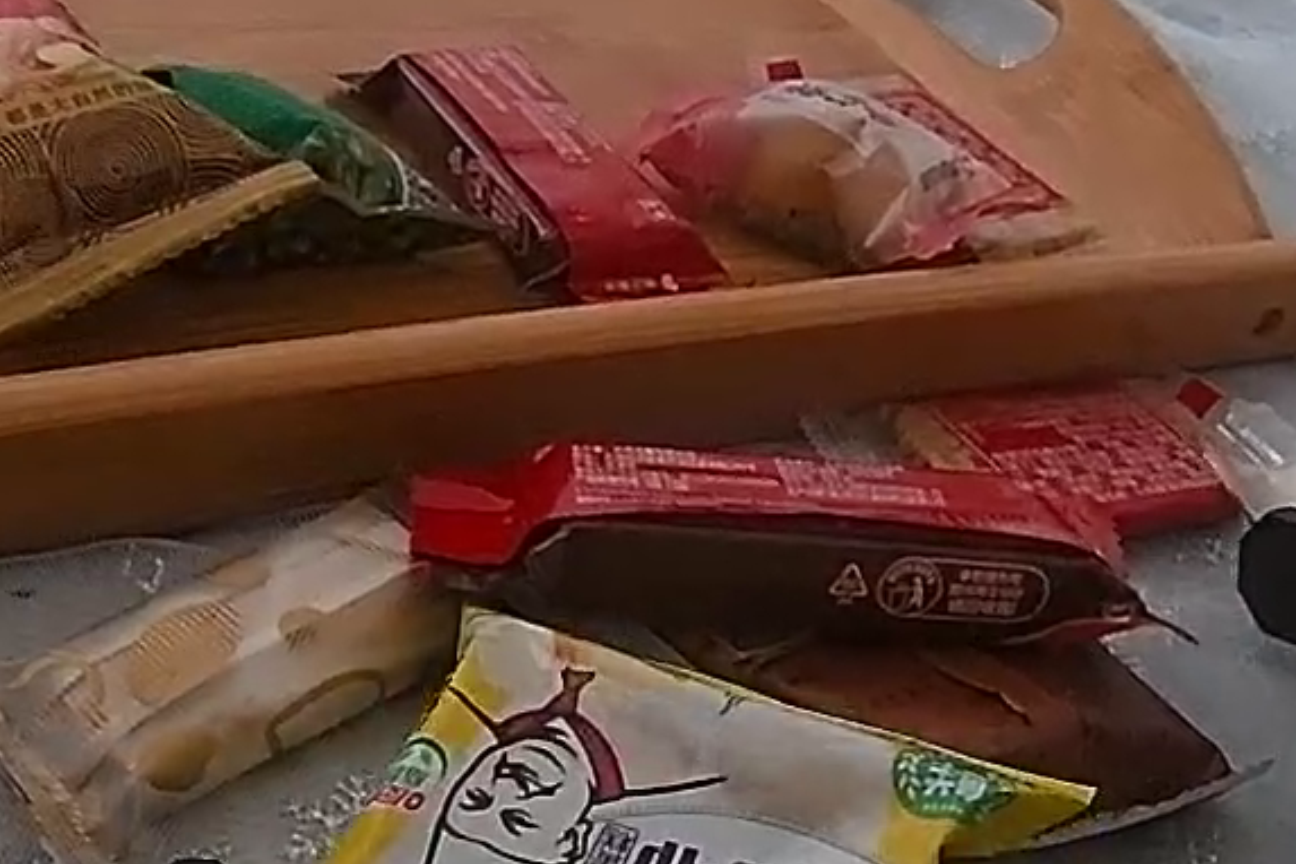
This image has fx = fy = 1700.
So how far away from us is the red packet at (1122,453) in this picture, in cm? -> 27
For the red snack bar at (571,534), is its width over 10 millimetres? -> yes
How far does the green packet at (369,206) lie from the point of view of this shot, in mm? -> 254
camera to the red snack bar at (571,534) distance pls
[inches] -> 8
